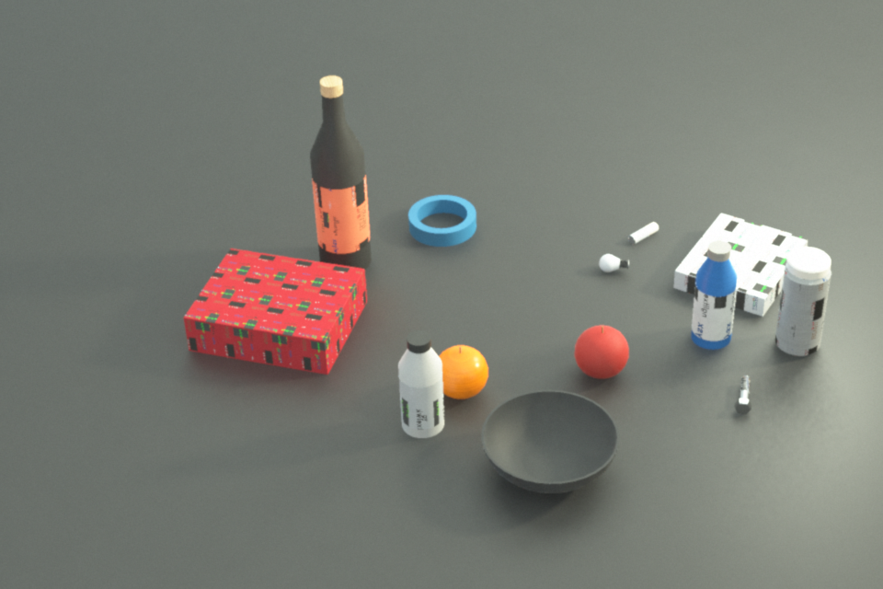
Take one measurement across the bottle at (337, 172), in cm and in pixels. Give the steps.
True size ≈ 7.3 cm
Edges: (312, 174), (364, 170)
Size in pixels = √((364 − 312)² + (174 − 170)²) = 52 px
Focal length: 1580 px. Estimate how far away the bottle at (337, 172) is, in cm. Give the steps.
Depth = focal length × true size / size in pixels = 1580 × 7.3 / 52 = 221.8 cm
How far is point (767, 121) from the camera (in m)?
2.595
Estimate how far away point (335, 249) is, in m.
2.265
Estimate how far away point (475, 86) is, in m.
2.714
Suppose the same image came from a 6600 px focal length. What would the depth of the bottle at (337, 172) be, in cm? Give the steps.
Depth = focal length × true size / size in pixels = 6600 × 7.3 / 52 = 926.5 cm
